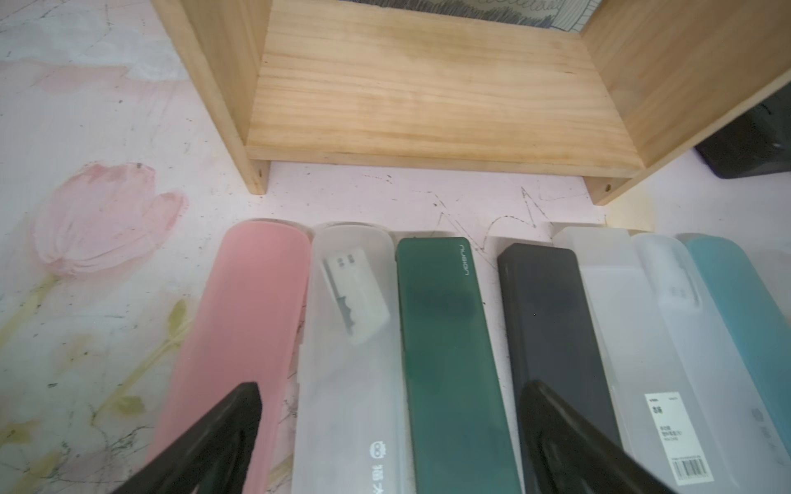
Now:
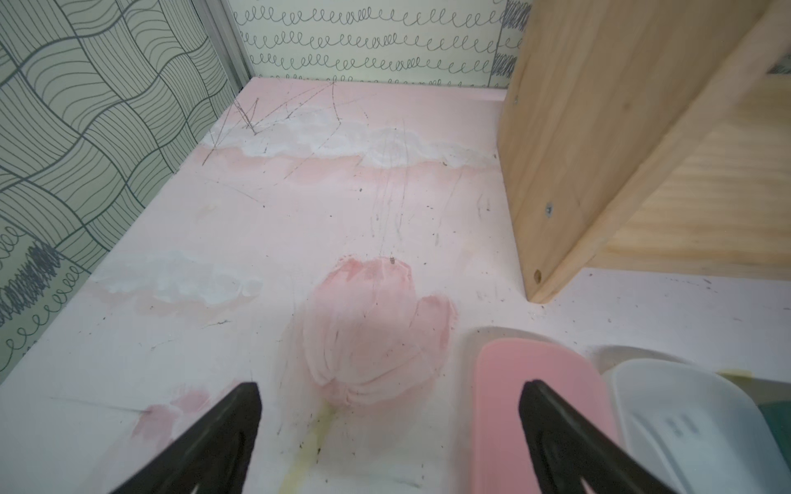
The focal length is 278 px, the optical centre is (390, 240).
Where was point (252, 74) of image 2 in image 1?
out of view
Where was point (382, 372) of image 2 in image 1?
[108, 250]
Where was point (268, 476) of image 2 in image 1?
out of view
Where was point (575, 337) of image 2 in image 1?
[278, 217]
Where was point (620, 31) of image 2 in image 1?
out of view
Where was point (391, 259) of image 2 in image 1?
[137, 164]
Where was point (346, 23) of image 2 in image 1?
out of view
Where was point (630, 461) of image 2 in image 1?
on the gripper
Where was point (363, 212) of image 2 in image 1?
[119, 122]
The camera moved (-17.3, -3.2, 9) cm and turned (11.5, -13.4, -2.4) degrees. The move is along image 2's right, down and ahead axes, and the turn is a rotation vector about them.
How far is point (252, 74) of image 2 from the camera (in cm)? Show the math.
Match in image 1: out of view, so can't triangulate
Depth ≈ 46.0 cm
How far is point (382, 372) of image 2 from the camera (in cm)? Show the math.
Match in image 1: (108, 250)
Lens distortion: small
Without the rotation = (108, 250) rotated by (-11.5, 13.4, 2.4) degrees = (211, 292)
Disparity in x = 211 - 382 = -171 px
Pixels from centre = 211 - 390 = -179 px
Depth = (focal length × move right - pixels from centre × move ahead) / disparity = (278 × (-17.3) - (-179) × 9) / (-171) = (-4809.4 - (-1611)) / (-171) = -3198.4 / (-171) = 18.7 cm
